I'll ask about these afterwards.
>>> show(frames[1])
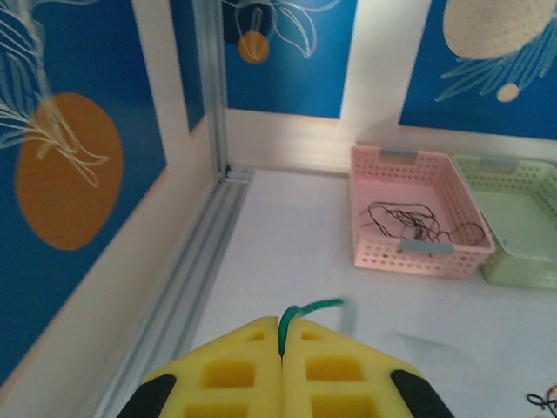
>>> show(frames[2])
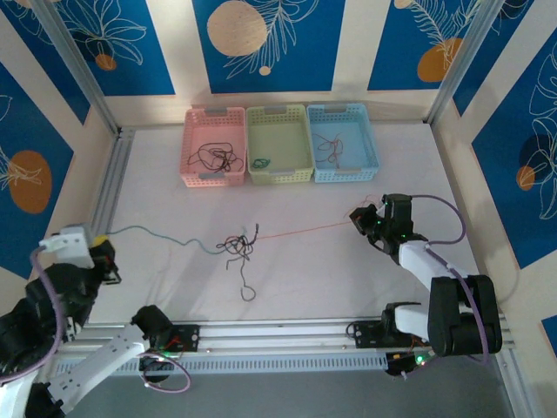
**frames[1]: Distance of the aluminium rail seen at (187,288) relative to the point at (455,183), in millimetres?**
536 mm

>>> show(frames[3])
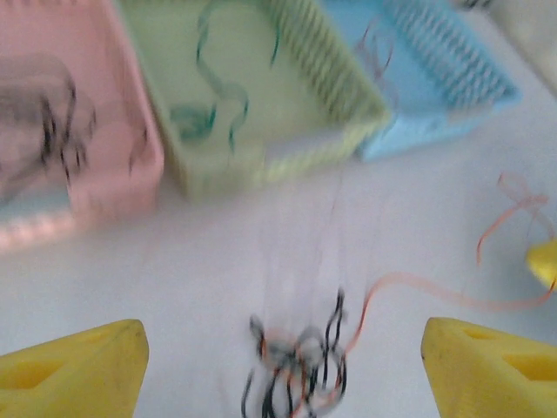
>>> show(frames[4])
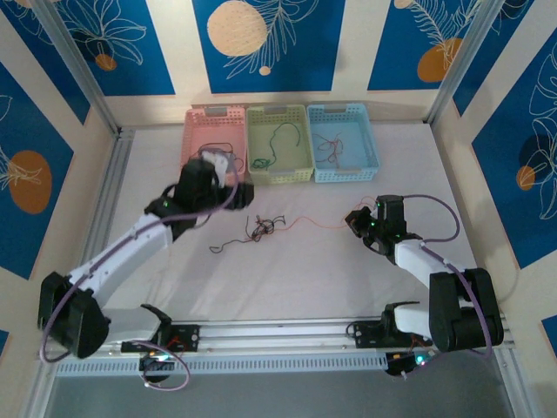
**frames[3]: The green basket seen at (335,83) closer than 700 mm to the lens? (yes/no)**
Yes

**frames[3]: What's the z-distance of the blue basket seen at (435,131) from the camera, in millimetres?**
402 mm

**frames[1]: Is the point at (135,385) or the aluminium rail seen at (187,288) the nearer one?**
The point at (135,385)

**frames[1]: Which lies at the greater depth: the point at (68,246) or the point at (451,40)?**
The point at (451,40)

